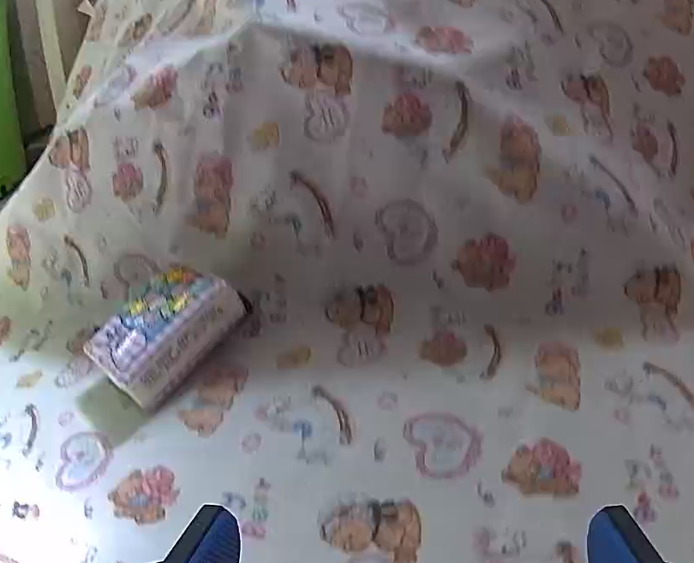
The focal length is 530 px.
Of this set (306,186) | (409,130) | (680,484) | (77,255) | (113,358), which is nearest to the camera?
(680,484)

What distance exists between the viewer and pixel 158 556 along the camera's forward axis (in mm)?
174

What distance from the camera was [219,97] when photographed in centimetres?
27.1

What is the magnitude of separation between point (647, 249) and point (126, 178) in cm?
30.5

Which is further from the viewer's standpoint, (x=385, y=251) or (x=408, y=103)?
(x=385, y=251)

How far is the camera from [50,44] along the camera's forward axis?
1.664 ft

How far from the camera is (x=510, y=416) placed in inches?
8.61

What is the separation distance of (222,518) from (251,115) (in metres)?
0.22

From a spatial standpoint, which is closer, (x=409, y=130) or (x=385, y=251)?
(x=409, y=130)

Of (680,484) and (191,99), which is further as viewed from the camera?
(191,99)

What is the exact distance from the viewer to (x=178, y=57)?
0.28 metres

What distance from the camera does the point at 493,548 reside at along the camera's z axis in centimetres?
16.5

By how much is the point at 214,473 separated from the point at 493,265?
0.17 metres

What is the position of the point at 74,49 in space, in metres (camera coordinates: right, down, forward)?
(-0.329, -0.288, 0.527)

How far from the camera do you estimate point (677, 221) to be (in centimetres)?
28.7

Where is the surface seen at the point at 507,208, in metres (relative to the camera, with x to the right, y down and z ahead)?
(0.081, -0.039, 0.261)

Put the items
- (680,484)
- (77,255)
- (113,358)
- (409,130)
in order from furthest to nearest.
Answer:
(77,255), (409,130), (113,358), (680,484)

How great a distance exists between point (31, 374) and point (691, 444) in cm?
36.3

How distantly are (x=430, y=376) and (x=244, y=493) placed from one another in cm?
10.4

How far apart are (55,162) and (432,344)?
26.8 centimetres

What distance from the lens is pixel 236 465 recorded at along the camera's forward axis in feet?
0.69

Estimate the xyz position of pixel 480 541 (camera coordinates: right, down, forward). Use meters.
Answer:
(0.047, 0.093, 0.169)

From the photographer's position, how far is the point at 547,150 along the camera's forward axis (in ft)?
0.84
